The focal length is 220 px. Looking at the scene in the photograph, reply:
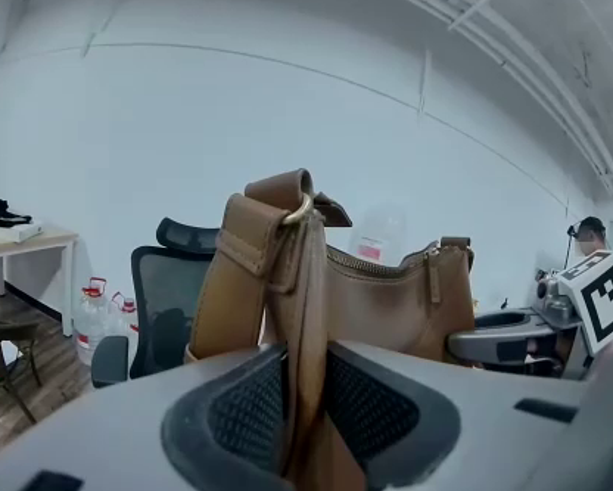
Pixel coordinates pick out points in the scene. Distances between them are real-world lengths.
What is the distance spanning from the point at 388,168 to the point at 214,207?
3.638ft

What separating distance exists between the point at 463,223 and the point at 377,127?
97.5cm

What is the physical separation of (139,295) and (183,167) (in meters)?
0.770

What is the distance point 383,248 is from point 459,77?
1.674m

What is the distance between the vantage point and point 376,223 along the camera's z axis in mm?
1168

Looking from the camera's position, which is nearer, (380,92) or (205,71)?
(205,71)

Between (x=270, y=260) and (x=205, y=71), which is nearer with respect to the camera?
(x=270, y=260)

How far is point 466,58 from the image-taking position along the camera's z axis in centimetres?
136.4

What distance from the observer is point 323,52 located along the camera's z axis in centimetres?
118.9

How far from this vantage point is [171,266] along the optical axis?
0.918 metres

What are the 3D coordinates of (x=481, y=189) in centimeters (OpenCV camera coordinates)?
(141.7, -44.0, 150.8)

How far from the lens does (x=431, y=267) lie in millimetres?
205

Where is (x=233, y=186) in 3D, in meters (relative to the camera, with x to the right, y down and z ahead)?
(-0.420, -0.339, 1.213)

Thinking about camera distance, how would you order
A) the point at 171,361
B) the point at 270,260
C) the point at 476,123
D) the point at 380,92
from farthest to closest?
the point at 476,123
the point at 380,92
the point at 171,361
the point at 270,260

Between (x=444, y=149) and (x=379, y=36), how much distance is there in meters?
0.990

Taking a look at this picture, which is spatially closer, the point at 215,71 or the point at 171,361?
the point at 171,361

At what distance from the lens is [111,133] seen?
1033 millimetres

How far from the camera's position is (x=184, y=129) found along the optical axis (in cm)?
112.3

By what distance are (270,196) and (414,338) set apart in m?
0.180

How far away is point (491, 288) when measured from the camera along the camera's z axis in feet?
5.440

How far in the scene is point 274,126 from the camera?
1.210 m

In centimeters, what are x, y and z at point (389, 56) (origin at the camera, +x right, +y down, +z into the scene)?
(61.8, -136.7, 126.0)

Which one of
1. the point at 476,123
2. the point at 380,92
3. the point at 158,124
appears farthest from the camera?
the point at 476,123
